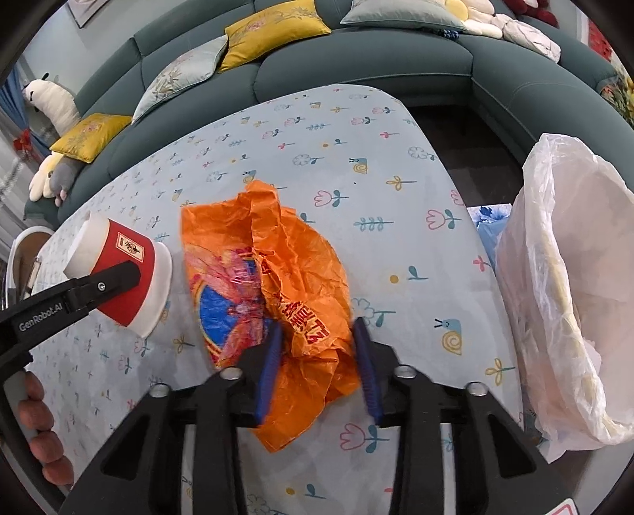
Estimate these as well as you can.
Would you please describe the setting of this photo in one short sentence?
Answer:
It looks like a living room with a large curved sofa around a covered table.
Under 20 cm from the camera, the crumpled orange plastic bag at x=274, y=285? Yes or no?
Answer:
Yes
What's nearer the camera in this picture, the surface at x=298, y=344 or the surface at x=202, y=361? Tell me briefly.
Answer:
The surface at x=298, y=344 is in front.
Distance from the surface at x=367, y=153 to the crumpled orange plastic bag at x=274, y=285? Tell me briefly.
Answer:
Straight line: 13.6 cm.
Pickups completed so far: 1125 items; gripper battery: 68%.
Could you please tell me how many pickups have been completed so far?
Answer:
So far, 1125 items have been picked up.
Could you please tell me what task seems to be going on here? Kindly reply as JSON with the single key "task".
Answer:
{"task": "clearing rubbish off a table, likely into a lined bin"}
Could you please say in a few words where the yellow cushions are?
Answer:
On the green sofa
